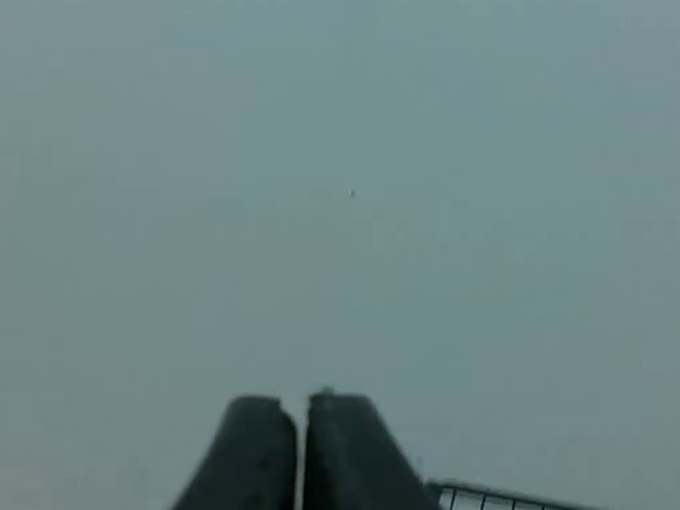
| distance camera to point <669, 219> | 60.4 cm |
| line length point <669, 219> to point <89, 14> | 30.0 cm |
| measured depth of point <354, 128> | 58.5 cm |
| point <573, 407> depth | 60.4 cm |
| point <272, 197> z distance from camera | 58.2 cm |
| point <95, 278> depth from viewpoint | 57.4 cm |
| point <89, 14> observed depth | 57.0 cm |
| point <421, 274> range from camera | 59.2 cm |
